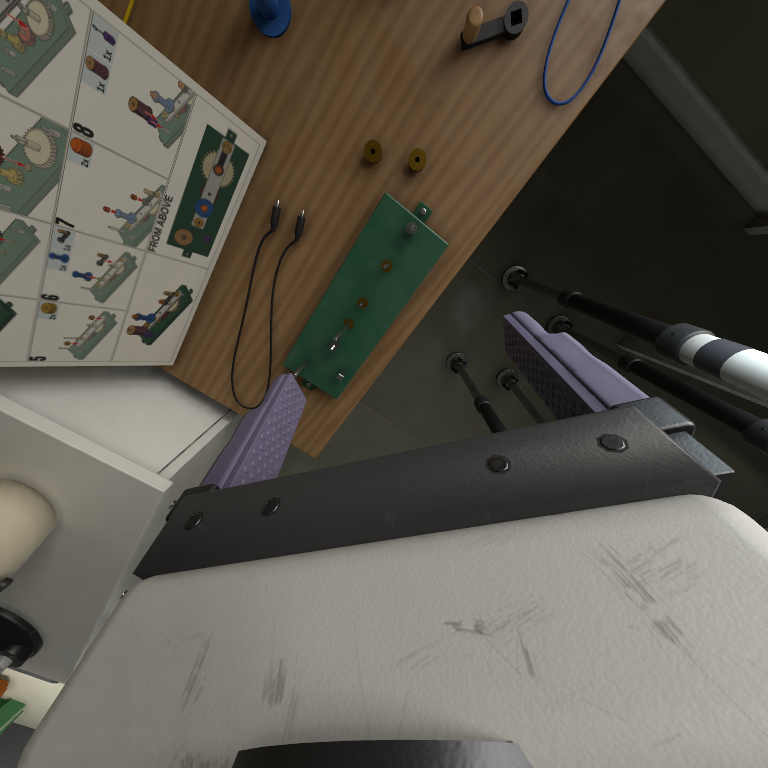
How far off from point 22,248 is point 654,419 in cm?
55.1

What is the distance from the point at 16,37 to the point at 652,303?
66.43 inches

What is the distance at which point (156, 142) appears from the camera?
33.5 centimetres

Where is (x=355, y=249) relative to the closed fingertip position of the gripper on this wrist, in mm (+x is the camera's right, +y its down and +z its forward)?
(-50, -197, 294)

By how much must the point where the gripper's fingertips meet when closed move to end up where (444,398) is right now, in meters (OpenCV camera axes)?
(0.288, 0.082, 1.245)

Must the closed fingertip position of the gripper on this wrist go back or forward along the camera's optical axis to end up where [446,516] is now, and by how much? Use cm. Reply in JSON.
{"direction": "back", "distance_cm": 10.1}

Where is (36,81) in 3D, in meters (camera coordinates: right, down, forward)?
(-0.310, -0.270, 0.256)

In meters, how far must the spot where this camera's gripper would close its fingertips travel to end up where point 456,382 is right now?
1.25

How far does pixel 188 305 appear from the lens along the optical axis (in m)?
0.50

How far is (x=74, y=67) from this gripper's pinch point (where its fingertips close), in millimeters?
419

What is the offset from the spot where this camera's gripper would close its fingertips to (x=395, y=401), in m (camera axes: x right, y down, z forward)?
(0.051, 0.098, 1.266)

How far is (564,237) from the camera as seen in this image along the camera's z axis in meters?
1.10

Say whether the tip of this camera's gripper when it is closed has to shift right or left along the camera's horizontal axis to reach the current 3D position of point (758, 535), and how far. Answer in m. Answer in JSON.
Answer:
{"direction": "right", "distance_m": 0.042}

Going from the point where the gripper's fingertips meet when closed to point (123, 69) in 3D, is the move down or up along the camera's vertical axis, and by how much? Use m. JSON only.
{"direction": "up", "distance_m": 0.299}

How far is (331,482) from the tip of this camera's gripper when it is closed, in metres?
0.10

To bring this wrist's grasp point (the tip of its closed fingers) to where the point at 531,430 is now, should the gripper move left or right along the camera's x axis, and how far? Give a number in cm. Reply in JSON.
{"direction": "right", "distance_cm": 2.5}

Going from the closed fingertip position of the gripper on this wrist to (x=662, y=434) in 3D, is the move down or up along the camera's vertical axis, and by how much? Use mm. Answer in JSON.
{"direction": "down", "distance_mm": 21}

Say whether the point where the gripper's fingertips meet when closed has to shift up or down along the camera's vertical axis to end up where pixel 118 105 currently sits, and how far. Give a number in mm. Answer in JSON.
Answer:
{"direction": "up", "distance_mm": 276}

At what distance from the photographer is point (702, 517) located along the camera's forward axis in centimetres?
4.0

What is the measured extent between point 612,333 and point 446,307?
72.1cm
